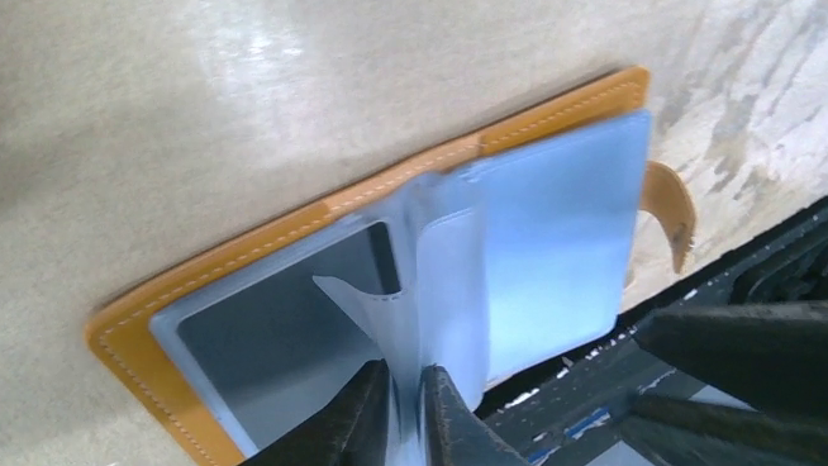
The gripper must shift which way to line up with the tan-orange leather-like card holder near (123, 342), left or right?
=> For the tan-orange leather-like card holder near (123, 342), it's left.
